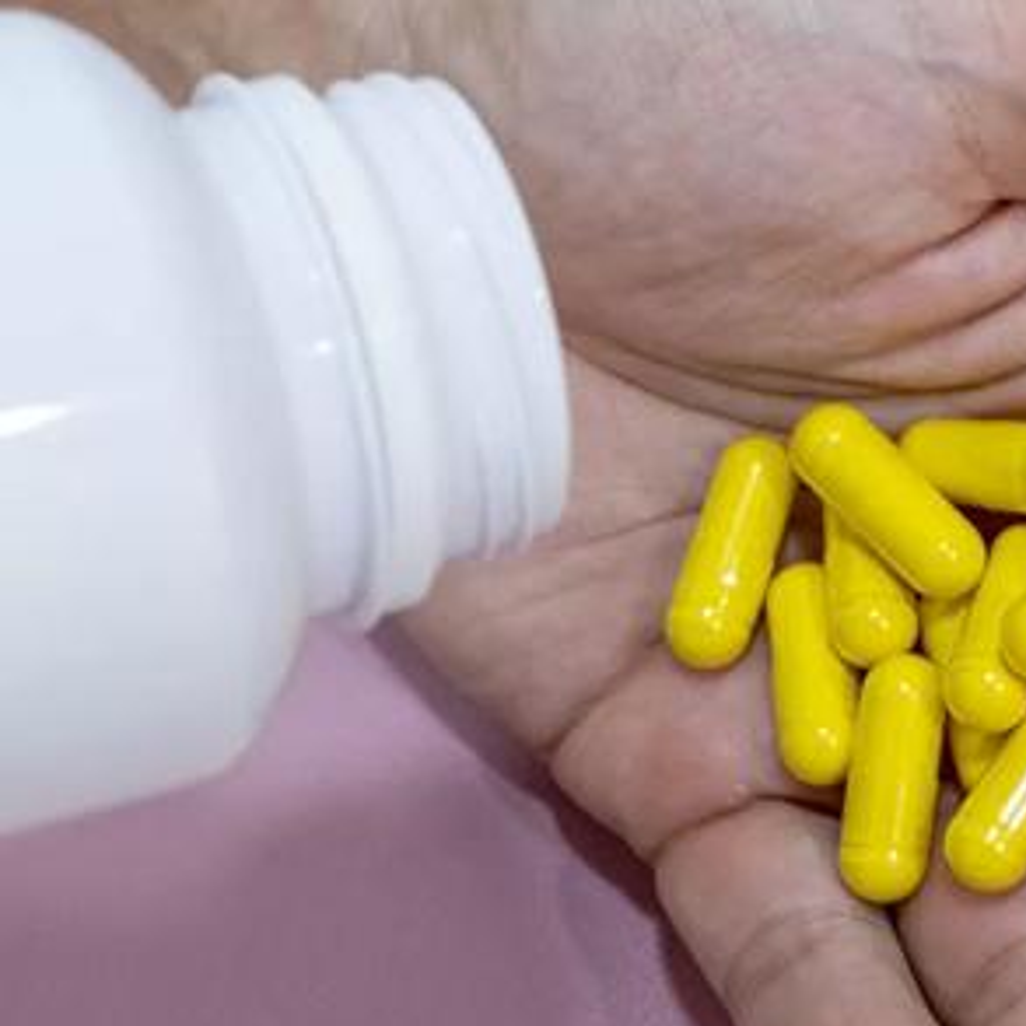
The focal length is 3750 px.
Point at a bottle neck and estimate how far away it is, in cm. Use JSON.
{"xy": [393, 327], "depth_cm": 27.2}
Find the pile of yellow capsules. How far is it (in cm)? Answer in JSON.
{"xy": [975, 621], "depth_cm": 35.3}
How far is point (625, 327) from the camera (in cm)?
37.4
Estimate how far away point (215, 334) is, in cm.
27.0
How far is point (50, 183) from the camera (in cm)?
26.7
